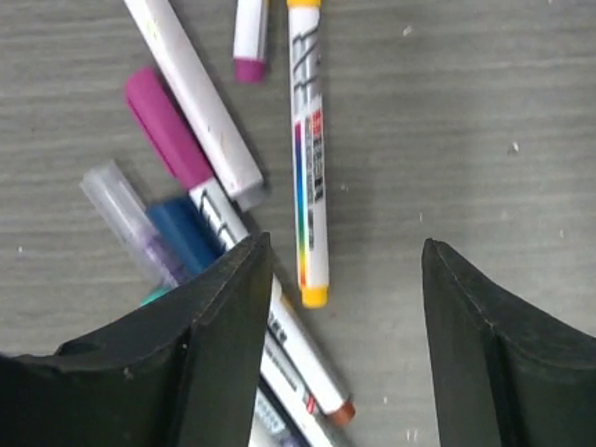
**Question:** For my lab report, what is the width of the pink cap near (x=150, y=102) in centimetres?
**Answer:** 1.3 centimeters

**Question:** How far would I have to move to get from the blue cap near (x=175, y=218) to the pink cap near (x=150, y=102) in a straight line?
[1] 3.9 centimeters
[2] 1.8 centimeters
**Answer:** 1

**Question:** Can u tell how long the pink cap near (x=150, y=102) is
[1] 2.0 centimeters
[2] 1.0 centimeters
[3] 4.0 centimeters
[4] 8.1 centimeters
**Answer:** 3

